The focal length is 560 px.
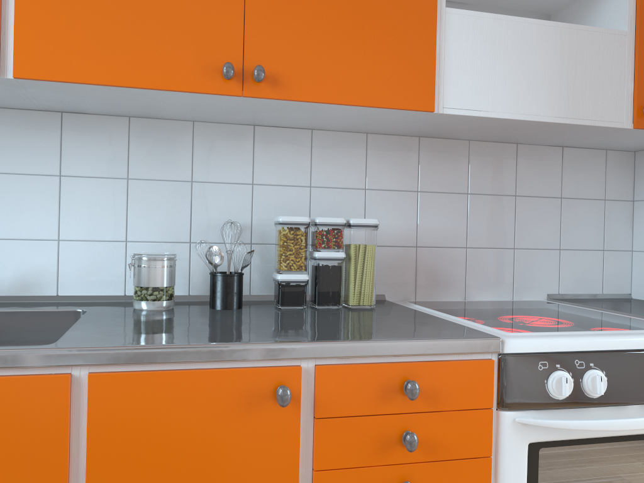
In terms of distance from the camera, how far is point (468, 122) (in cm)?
163

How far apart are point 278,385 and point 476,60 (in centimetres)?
104

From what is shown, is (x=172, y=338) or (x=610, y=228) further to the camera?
(x=610, y=228)

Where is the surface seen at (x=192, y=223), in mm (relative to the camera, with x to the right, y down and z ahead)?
(-346, -36, 1702)

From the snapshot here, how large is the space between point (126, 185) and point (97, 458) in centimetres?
86

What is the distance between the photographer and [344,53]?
4.71 feet

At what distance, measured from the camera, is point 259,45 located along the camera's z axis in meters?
1.38

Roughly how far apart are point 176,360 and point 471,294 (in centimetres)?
121

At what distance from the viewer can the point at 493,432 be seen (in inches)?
47.8

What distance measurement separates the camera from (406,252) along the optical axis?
187 cm

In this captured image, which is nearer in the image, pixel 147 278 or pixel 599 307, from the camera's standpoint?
pixel 147 278

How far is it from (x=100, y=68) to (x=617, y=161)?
5.94 ft

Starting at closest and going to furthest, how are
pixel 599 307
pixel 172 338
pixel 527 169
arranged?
pixel 172 338 → pixel 599 307 → pixel 527 169

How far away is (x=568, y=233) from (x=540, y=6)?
803 millimetres

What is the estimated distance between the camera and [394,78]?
1.47 meters

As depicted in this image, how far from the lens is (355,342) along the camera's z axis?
3.69 feet

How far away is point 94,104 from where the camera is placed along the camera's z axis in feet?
4.95

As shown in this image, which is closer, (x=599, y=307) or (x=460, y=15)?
(x=460, y=15)

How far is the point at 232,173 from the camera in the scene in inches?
68.1

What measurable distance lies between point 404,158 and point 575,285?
0.80 meters

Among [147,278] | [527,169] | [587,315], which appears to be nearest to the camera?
[147,278]

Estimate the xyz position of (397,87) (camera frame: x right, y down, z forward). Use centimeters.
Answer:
(24, -39, 147)

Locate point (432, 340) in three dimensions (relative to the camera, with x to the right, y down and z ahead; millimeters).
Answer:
(266, 220, 1164)
